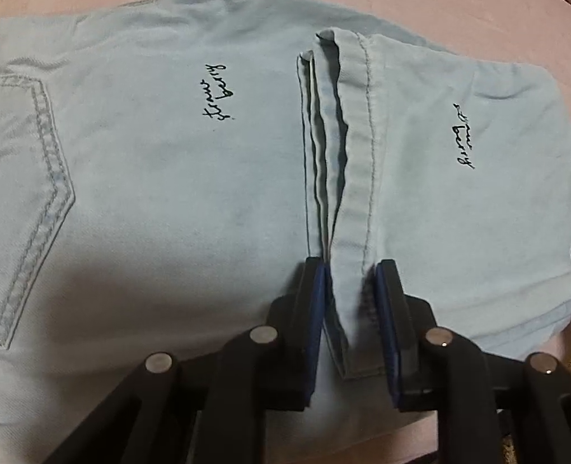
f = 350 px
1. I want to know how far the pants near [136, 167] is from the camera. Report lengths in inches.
The pants near [136, 167] sits about 4.3 in away.
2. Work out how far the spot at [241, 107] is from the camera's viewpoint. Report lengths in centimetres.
13.1 cm from the camera.
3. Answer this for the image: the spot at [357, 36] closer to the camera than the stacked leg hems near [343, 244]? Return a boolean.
False
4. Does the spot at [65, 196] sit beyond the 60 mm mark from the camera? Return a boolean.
True
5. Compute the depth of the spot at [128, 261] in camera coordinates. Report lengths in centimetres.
I'd estimate 10.0 cm.
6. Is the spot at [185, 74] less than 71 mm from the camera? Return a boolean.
False
